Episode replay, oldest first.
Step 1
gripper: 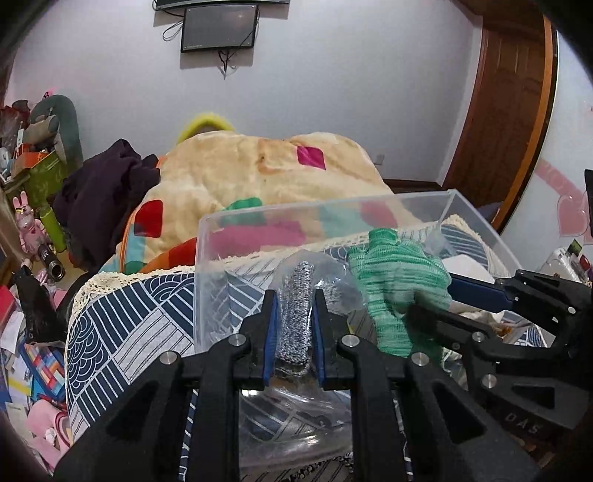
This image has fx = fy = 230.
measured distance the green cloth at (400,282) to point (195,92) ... 54.2 inches.
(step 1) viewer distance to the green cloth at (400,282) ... 4.9 inches.
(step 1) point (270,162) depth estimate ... 22.5 inches.
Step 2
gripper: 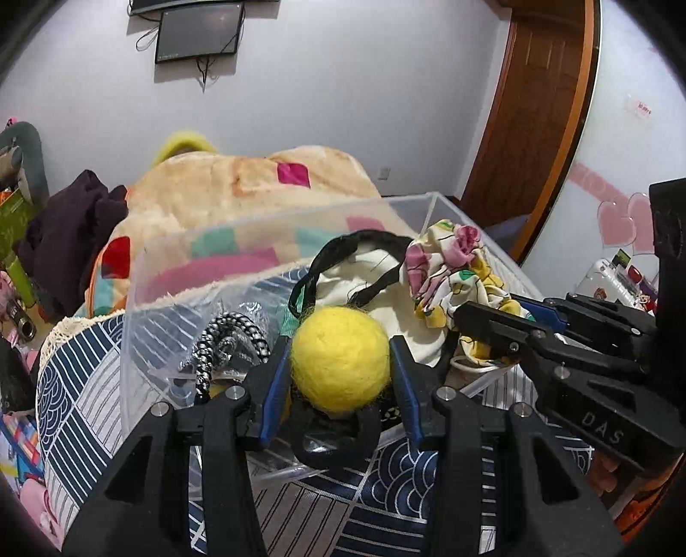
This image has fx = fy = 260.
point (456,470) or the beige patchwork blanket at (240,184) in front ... Point (456,470).
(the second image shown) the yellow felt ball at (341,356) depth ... 3.7 inches.
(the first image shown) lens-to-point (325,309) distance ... 3.9 inches.
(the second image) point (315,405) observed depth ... 3.7 inches.
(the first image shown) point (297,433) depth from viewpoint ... 4.5 inches.
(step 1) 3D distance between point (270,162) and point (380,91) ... 50.1 inches.
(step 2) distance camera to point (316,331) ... 3.9 inches.
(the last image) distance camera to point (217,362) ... 4.6 inches.
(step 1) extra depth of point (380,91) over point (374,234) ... 43.7 inches.
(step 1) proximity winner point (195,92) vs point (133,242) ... Point (133,242).
